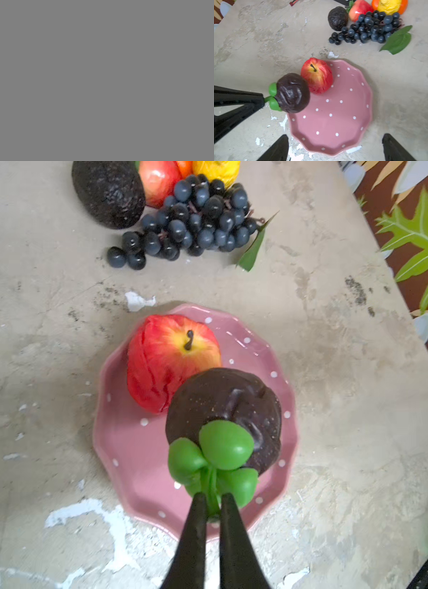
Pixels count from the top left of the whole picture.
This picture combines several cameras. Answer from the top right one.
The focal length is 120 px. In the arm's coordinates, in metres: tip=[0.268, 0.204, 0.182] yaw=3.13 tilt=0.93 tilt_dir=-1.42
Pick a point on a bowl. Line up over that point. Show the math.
Bowl: at (339, 124)
Where the gripper would land: (351, 139)
Offset right in the picture ≈ -0.024 m
Offset up in the picture ≈ 0.027 m
Picture right, in the arm's axes = (cos(yaw), sin(yaw)) = (cos(3.13), sin(3.13)) = (-1.000, 0.012)
Picture up, in the arm's axes = (-sin(yaw), cos(yaw)) = (-0.012, -1.000)
Move = offset right × picture right + offset up × picture up = -0.024 × (-1.000, 0.012) + 0.027 × (-0.012, -1.000) = (0.024, -0.027) m
New position = tip + move = (0.268, 0.204) + (0.024, -0.027) = (0.292, 0.177) m
Distance to move = √(0.024² + (-0.027)²) = 0.036 m
Lined up before moving (within 0.02 m)? 0.036 ≥ 0.02, so no
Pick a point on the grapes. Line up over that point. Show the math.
Grapes: at (368, 26)
Where the gripper would land: (351, 139)
Offset right in the picture ≈ 0.057 m
Offset up in the picture ≈ 0.223 m
Picture right, in the arm's axes = (cos(yaw), sin(yaw)) = (cos(3.13), sin(3.13)) = (-1.000, 0.012)
Picture up, in the arm's axes = (-sin(yaw), cos(yaw)) = (-0.012, -1.000)
Move = offset right × picture right + offset up × picture up = 0.057 × (-1.000, 0.012) + 0.223 × (-0.012, -1.000) = (-0.060, -0.222) m
New position = tip + move = (0.268, 0.204) + (-0.060, -0.222) = (0.208, -0.018) m
Distance to move = √((-0.060)² + (-0.222)²) = 0.230 m
Lined up before moving (within 0.02 m)? 0.230 ≥ 0.02, so no
